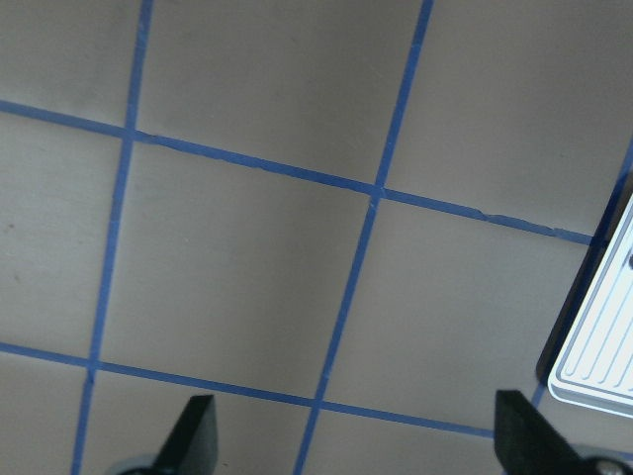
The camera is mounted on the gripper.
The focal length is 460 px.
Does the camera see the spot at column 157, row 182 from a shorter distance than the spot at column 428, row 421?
yes
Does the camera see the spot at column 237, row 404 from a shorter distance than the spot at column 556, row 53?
no
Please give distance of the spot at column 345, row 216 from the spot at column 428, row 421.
25.4 cm
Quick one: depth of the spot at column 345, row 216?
44.9 cm
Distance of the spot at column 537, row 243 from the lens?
46.8 cm
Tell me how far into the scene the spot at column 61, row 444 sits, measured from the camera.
49.4 cm
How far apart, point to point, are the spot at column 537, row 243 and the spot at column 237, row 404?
35.7 cm
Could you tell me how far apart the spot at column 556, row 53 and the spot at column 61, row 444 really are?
64.3 cm
